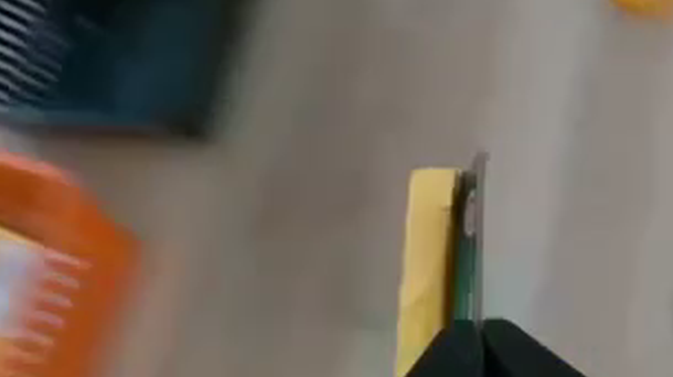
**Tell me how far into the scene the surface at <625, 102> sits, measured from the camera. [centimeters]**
38.3 centimeters

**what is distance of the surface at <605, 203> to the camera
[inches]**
14.5 inches

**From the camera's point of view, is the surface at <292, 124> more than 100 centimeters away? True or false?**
false

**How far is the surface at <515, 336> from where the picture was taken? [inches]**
3.8 inches

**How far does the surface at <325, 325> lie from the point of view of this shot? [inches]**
16.3 inches

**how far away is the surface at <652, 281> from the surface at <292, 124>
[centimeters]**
24.3 centimeters

